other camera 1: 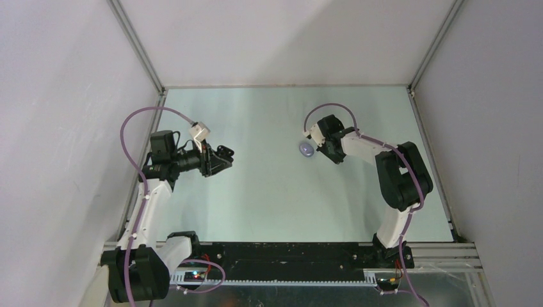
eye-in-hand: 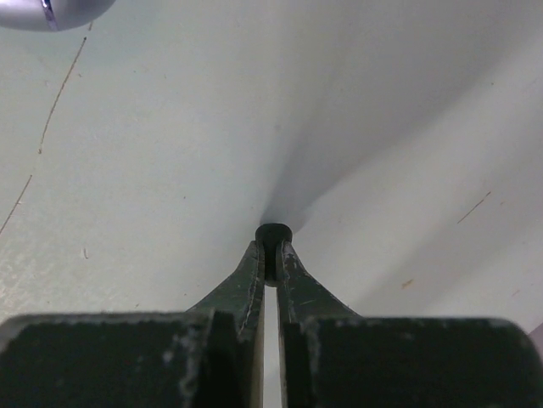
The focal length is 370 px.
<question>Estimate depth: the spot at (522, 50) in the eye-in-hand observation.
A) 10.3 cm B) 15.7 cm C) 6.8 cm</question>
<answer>B</answer>
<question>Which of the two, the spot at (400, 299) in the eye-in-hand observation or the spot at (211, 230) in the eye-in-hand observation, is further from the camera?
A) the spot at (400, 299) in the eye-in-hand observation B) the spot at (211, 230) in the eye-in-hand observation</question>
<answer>A</answer>
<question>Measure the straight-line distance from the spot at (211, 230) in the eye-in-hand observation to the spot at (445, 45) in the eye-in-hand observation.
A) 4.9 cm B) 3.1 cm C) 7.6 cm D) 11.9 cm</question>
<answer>D</answer>
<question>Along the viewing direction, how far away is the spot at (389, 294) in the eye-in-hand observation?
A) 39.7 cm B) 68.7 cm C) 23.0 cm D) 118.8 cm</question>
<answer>C</answer>
